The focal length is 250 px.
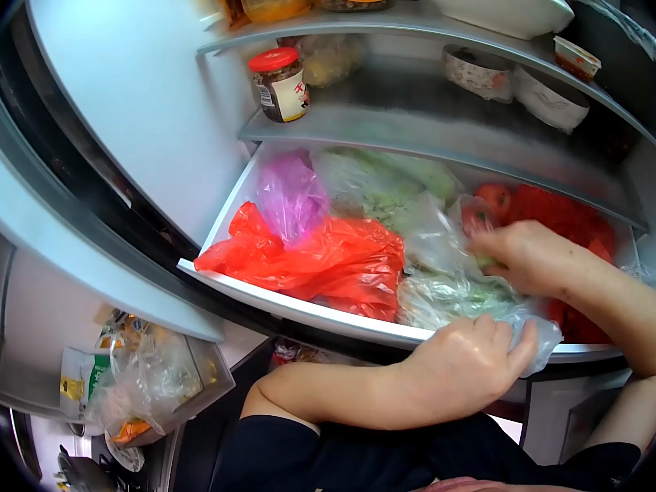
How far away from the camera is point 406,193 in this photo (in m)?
0.309

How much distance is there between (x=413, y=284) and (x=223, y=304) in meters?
0.305

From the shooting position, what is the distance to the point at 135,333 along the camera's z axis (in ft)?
0.786

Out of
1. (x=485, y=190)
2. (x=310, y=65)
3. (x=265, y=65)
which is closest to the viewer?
(x=265, y=65)

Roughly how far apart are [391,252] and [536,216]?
266mm

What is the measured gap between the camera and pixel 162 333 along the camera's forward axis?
272mm

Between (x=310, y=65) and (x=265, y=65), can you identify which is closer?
(x=265, y=65)

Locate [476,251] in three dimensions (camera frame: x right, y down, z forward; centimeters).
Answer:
(17.0, 0.8, 25.2)

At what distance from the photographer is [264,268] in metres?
0.244

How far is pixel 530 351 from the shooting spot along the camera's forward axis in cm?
13.1

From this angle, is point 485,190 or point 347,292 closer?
point 347,292

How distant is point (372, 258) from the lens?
0.254 meters

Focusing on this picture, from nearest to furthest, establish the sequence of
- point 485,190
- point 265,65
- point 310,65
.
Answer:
point 265,65
point 310,65
point 485,190

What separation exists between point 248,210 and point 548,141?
45.0 cm

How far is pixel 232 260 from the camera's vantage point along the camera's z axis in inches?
9.26

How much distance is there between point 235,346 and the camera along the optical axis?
1.769ft

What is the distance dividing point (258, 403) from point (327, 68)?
1.587 feet

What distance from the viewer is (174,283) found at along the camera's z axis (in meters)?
0.282

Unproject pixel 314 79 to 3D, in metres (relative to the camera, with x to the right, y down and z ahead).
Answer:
(-0.022, -0.257, 0.328)

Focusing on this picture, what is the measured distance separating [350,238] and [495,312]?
0.172 meters

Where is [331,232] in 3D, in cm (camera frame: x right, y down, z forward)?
(0.4, -1.3, 24.5)

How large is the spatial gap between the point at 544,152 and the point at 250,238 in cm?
41.5
